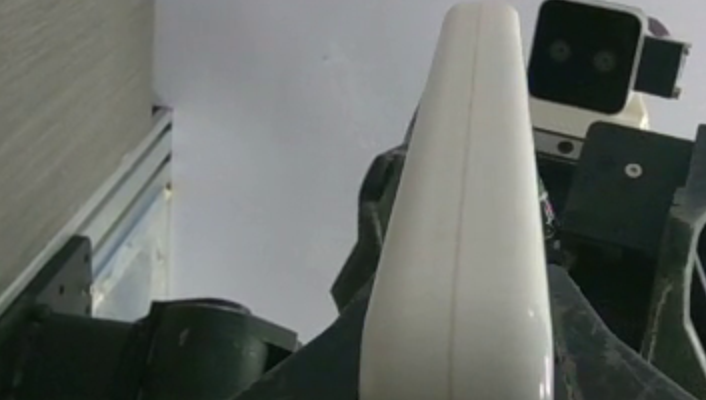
Input: how much further is the spot at column 243, row 37 than the spot at column 541, row 329 from the cam
Output: 0.660 meters
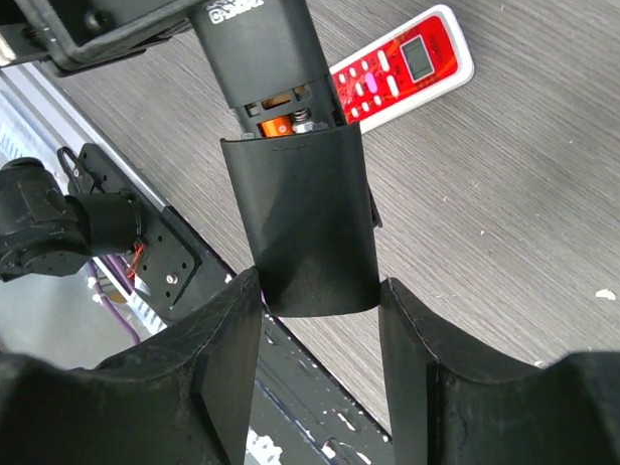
Input: how much further is the spot at column 162, row 174 than the spot at column 351, row 140 from the cam
Output: 0.320 meters
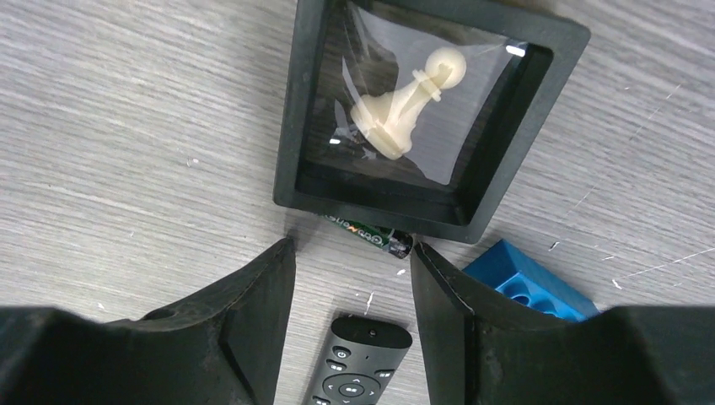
Input: how much further is the spot at column 288, row 229 than the spot at column 615, row 93 from the cam
Output: 0.034 meters
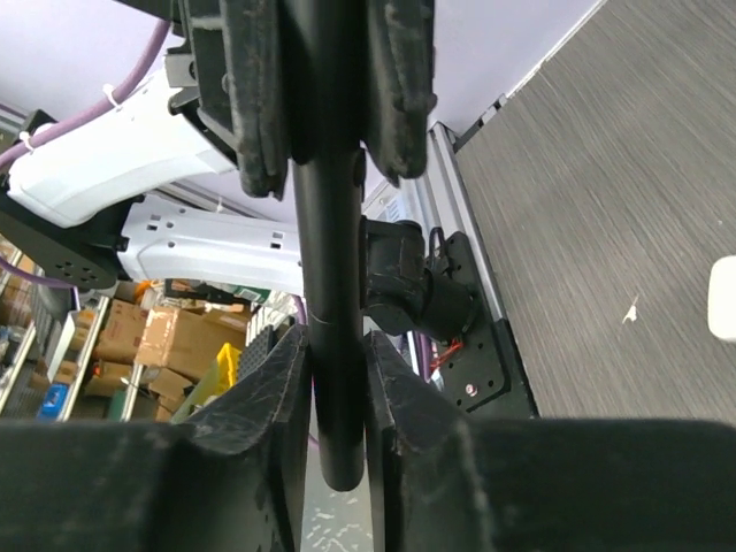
Input: how much further is the spot at column 186, row 381 than the spot at column 441, row 188 from the cam
Output: 2.193 meters
